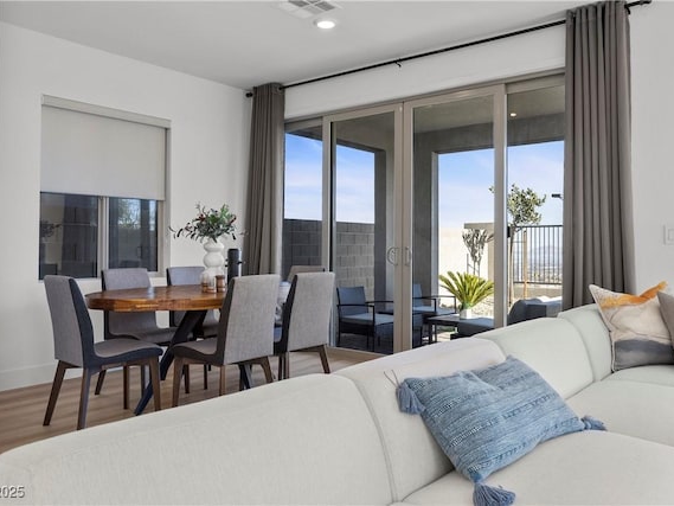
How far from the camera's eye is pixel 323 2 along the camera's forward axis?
3.75 m

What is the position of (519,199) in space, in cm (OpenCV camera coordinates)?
(142, -41, 430)

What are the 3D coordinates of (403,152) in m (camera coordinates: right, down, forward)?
(0.59, -0.90, 4.92)

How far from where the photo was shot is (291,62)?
4.98 metres

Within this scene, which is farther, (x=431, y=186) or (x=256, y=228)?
(x=256, y=228)

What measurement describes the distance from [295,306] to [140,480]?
2579 millimetres

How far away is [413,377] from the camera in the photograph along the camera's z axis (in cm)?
158

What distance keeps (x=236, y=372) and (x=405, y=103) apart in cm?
275

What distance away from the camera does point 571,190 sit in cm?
388

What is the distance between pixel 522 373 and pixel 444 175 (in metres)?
3.15

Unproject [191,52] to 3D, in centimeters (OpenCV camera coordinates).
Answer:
(-125, -171, 473)

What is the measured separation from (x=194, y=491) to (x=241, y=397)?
275 mm

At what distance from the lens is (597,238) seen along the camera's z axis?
3728mm

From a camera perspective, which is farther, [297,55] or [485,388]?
[297,55]

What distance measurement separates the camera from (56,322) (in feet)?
10.2

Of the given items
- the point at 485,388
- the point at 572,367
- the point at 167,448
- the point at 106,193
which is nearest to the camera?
the point at 167,448

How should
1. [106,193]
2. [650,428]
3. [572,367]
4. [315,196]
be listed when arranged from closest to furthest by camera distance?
[650,428] < [572,367] < [106,193] < [315,196]

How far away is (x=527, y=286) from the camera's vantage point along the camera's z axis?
426cm

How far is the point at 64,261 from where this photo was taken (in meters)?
4.57

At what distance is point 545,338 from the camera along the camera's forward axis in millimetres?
2401

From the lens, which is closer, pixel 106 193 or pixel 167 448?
pixel 167 448

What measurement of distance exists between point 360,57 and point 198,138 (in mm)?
1782

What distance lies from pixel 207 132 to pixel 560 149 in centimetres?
332
